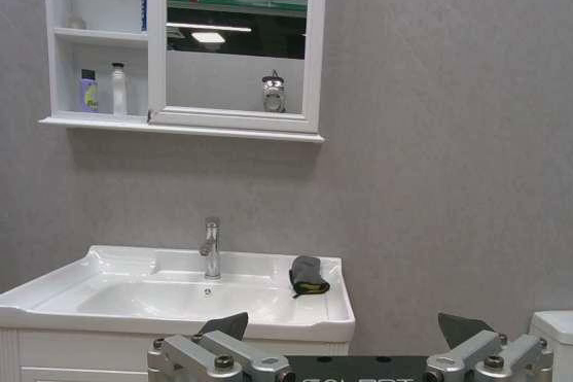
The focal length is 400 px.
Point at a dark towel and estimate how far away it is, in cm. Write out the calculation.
Position in the image: (307, 275)
Edges: (290, 281), (320, 271)
Apparent span = √((320 - 290)² + (281 - 271)²) = 32 px
Physical span ≈ 9.5 cm
Distance from the camera = focal length · physical span / apparent span = 400 · 9.5 / 32 = 118.8 cm
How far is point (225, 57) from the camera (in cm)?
109.3
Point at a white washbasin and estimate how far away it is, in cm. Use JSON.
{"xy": [62, 301], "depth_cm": 96.0}
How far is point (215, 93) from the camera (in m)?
1.111
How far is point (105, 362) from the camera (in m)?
0.846
